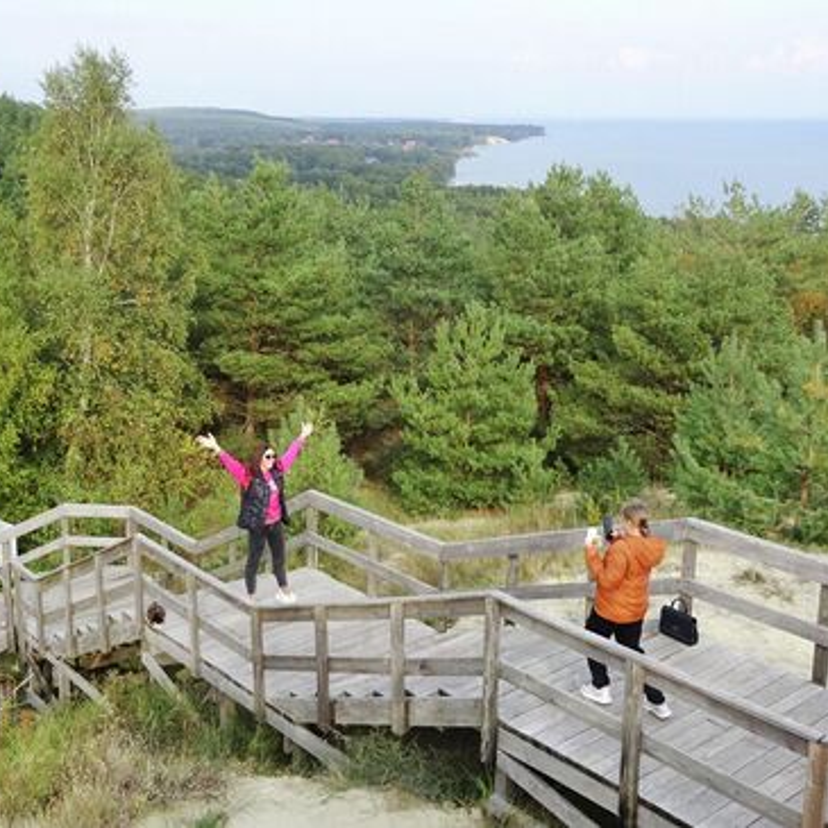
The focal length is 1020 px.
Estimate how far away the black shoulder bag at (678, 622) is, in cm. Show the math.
Endpoints: (679, 597), (679, 643)
True span ≈ 30.1 cm
Span in pixels = 643 − 597 = 46 px
Depth = focal length × true span / span in pixels = 1020 × 30.1 / 46 = 667.4 cm
